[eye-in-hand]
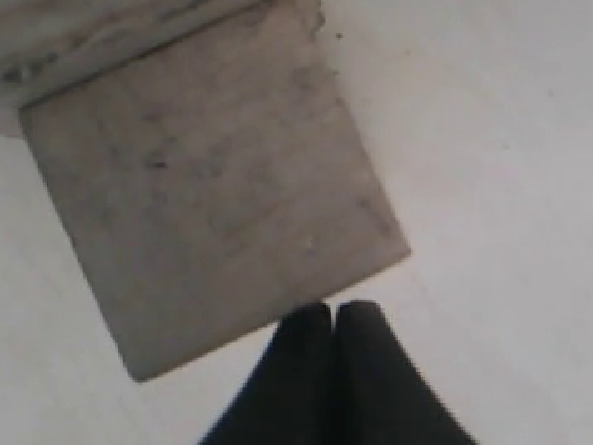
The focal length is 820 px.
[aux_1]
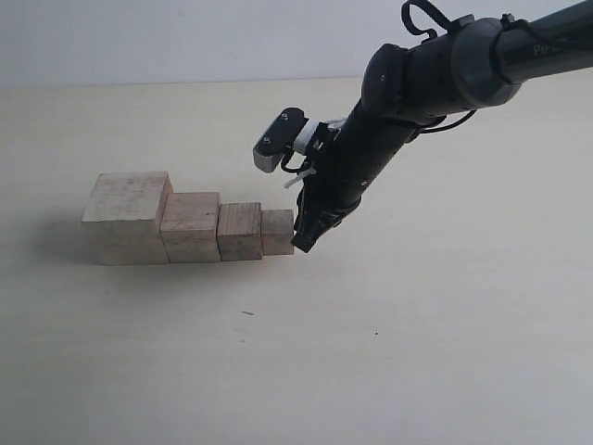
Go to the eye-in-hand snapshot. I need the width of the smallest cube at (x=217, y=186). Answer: approximately 37 millimetres
